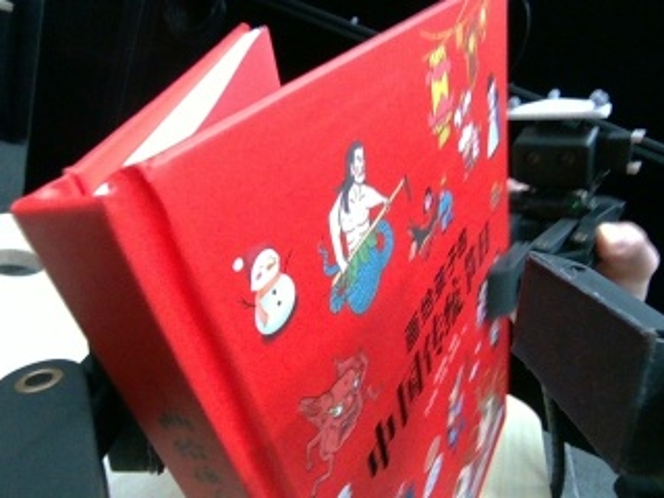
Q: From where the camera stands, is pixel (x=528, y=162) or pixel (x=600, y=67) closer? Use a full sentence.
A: Comparing pixel (x=528, y=162) and pixel (x=600, y=67), the smaller distance from the camera belongs to pixel (x=528, y=162).
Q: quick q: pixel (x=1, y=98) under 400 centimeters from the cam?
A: yes
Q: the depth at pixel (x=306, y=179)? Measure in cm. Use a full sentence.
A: The distance between the lens and pixel (x=306, y=179) is 8.1 centimeters.
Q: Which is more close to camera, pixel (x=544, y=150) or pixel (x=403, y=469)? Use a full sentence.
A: Looking at pixel (x=544, y=150) and pixel (x=403, y=469), what sits nearer the lens is pixel (x=403, y=469).
